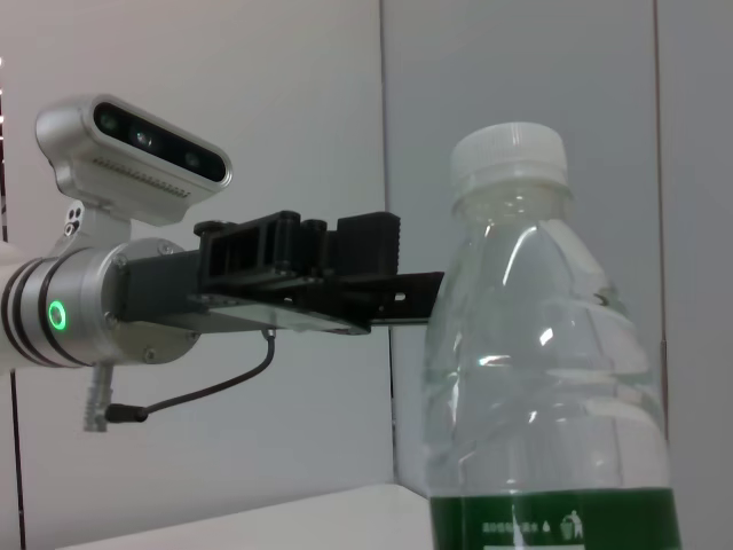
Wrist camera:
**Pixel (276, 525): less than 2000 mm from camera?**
yes

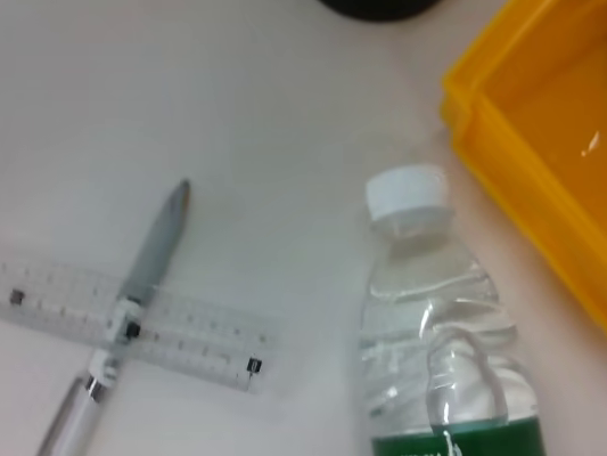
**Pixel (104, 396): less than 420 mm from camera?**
yes

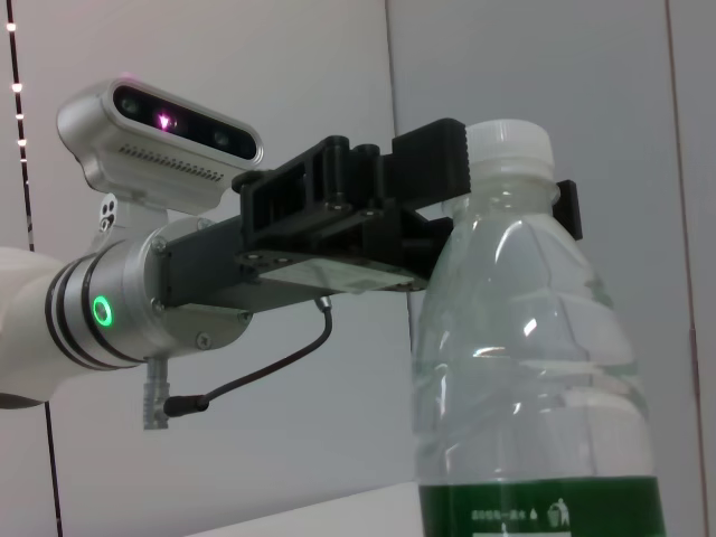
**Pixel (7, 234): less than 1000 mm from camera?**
yes

